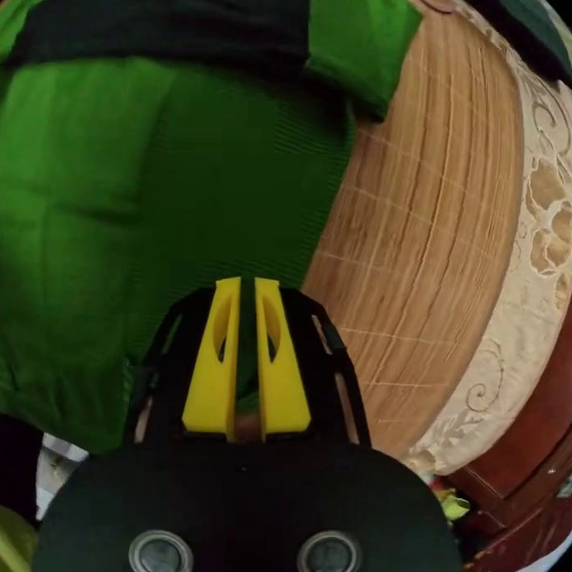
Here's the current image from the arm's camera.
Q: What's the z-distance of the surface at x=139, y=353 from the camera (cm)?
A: About 17.5 cm
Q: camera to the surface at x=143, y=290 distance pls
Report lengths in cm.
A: About 16.2 cm
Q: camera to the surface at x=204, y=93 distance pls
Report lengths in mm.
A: About 126 mm
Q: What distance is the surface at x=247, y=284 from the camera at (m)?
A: About 0.178 m
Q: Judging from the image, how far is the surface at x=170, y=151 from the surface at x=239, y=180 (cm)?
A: About 5.6 cm
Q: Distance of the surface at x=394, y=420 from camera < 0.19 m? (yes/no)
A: No
